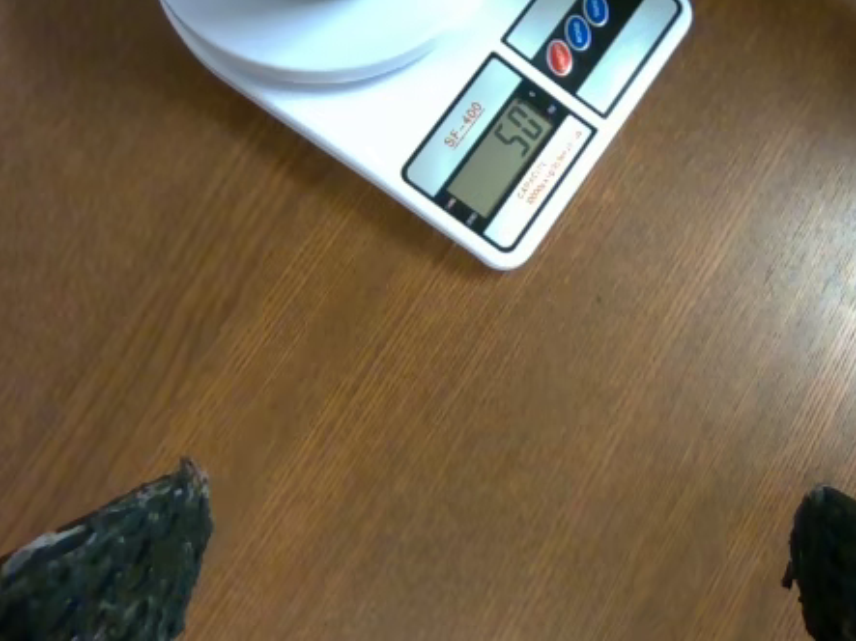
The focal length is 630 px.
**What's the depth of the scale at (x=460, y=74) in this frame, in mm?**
roughly 262mm

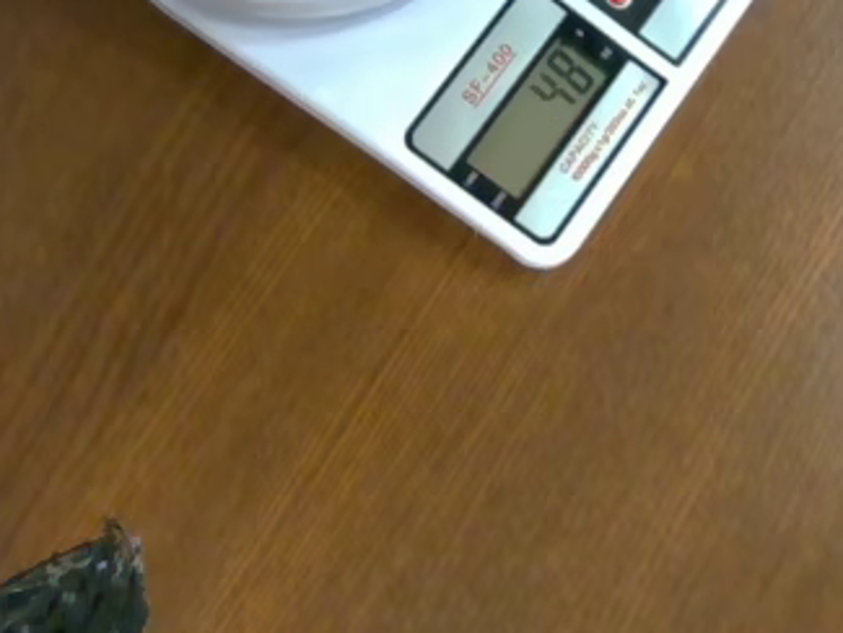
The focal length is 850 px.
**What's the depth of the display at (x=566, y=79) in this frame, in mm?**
roughly 265mm

